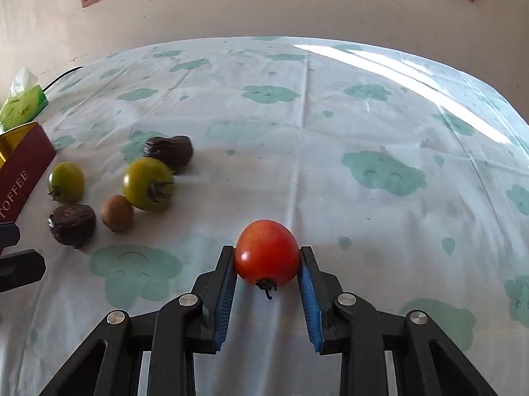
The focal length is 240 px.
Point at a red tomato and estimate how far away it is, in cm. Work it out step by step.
Pixel: (267, 253)
Opposite edges: (240, 234), (295, 276)
Apparent span = √((295 - 240)² + (276 - 234)²) = 69 px
Actual span ≈ 3.2 cm
Depth = focal length · actual span / apparent span = 240 · 3.2 / 69 = 11.1 cm
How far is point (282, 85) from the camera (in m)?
0.271
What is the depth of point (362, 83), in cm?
27.6
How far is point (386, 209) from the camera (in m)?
0.151
